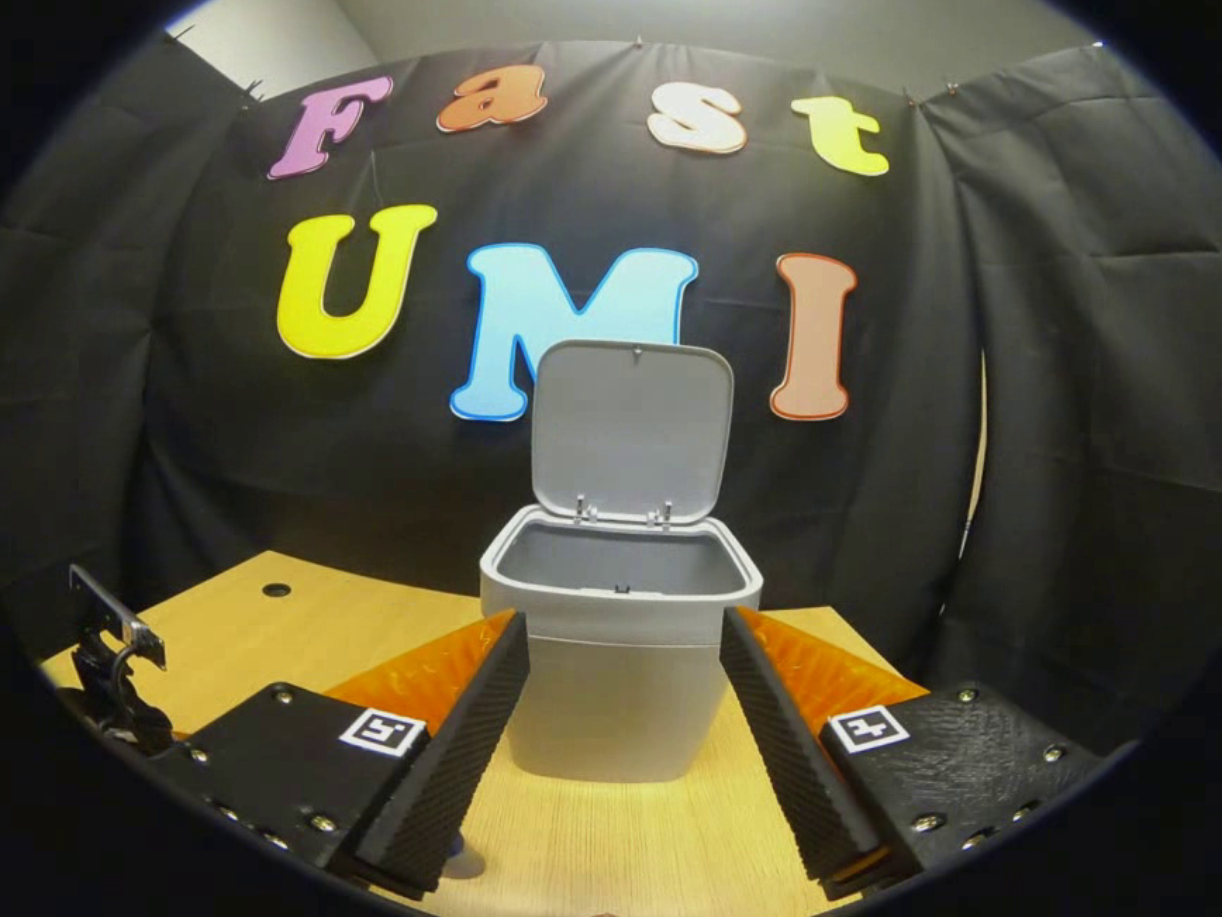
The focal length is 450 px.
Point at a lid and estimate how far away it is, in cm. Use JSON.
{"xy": [628, 399], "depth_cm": 42.2}
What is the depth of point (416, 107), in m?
0.60
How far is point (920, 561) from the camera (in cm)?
66.6
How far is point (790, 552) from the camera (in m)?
0.72
